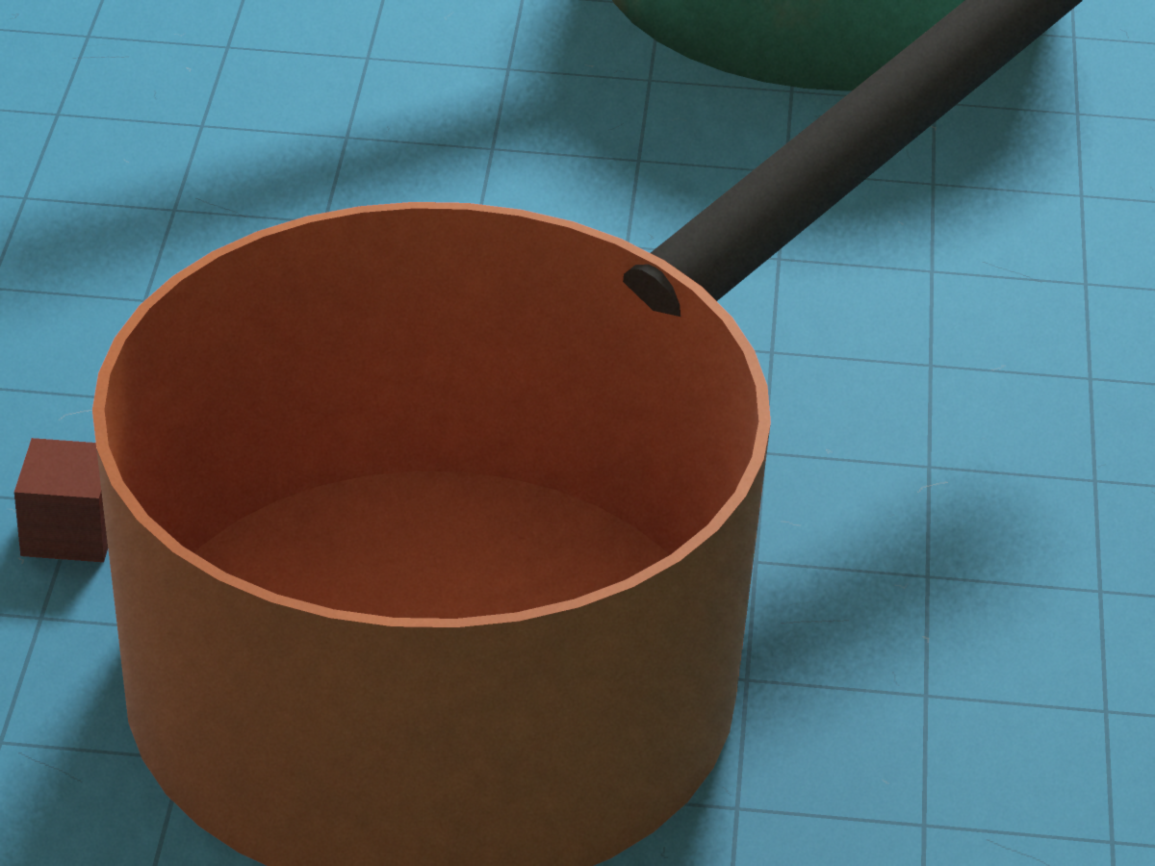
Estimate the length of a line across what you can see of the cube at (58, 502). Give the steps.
True span: about 3.4 cm
Edges: (52, 440), (65, 559)
Span in the image = sqrt((65 - 52)^2 + (559 - 440)^2) = 120 px
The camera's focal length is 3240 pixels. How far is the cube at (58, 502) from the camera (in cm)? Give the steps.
Distance from the camera = focal length * true span / span in the image = 3240 * 3.4 / 120 = 91.8 cm
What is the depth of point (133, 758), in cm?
84.7
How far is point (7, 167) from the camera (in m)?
1.05
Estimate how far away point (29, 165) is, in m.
1.05
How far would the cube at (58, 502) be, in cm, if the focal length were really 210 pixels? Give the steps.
Distance from the camera = focal length * true span / span in the image = 210 * 3.4 / 120 = 6.0 cm
